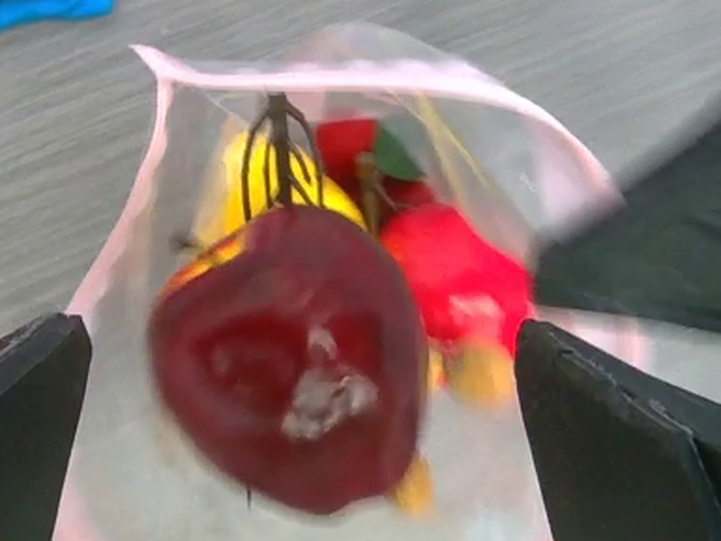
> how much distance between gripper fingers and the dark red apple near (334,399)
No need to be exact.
Roughly 1 inch
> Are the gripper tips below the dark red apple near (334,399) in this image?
No
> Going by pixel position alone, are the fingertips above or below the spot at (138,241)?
Below
